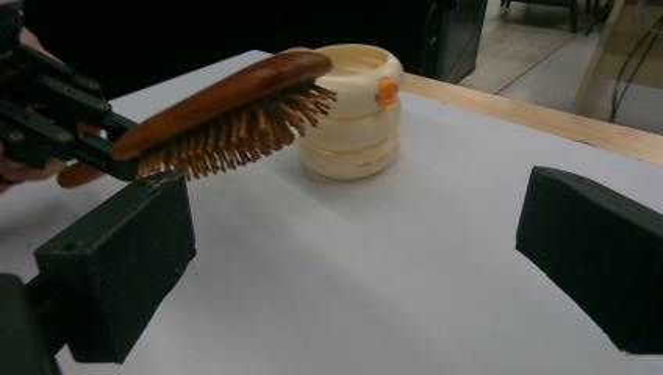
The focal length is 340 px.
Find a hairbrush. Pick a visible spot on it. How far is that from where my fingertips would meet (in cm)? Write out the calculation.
Where the fingertips would meet: at (357, 206), depth ≈ 11.2 cm
Hairbrush: at (244, 116), depth ≈ 17.6 cm
Ahead = object depth - fingertip depth = 17.6 - 11.2 = 6.4 cm
Right of the fingertips ≈ -5.4 cm
Down from the fingertips ≈ -4.3 cm
Straight-line distance = √(ahead² + right² + down²) = √(6.4² + (-5.4)² + (-4.3)²) = 9.4 cm
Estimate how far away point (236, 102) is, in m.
0.17
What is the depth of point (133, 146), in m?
0.19
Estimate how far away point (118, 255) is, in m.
0.06
